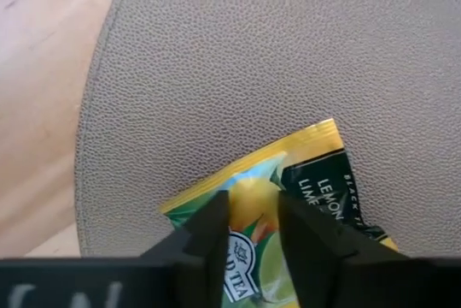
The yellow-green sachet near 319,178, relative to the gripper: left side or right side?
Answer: The yellow-green sachet near 319,178? right.
